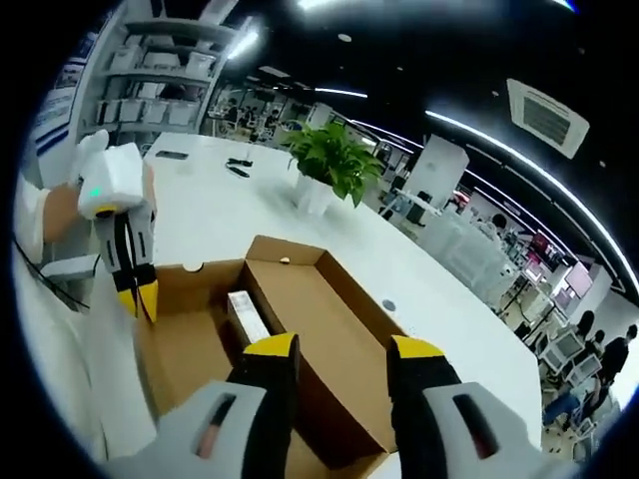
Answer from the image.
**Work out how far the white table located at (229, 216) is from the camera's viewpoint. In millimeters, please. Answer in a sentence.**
From the lens, the white table located at (229, 216) is about 507 millimeters away.

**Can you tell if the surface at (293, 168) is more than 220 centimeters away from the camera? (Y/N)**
N

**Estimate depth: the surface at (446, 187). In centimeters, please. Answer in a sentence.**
In camera coordinates, the surface at (446, 187) has a depth of 472.7 centimeters.

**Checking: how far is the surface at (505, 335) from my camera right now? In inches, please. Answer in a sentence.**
The camera sees the surface at (505, 335) at a depth of 23.2 inches.

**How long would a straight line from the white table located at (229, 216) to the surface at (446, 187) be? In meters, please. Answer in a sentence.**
As the crow flies, the white table located at (229, 216) to the surface at (446, 187) is 5.425 meters.

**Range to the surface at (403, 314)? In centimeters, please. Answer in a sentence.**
The surface at (403, 314) lies at roughly 47.4 centimeters from the camera.

